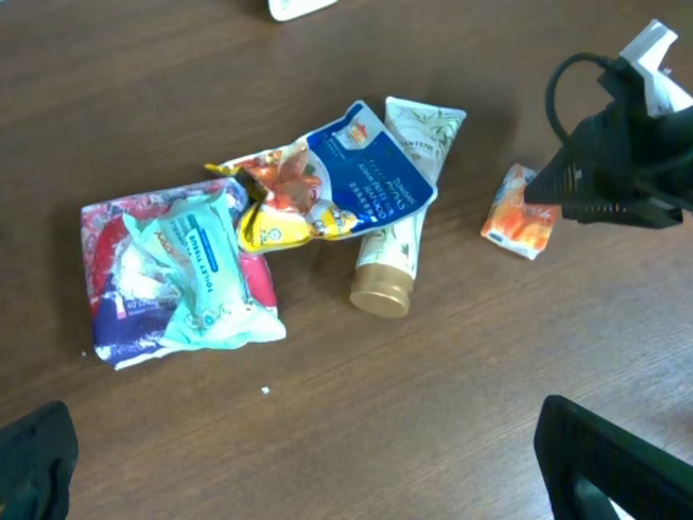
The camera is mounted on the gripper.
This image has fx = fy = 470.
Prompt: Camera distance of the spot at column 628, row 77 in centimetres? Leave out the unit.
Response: 36.3

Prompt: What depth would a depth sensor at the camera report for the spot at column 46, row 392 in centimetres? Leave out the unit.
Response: 35.0

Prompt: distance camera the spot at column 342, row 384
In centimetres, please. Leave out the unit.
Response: 38.1

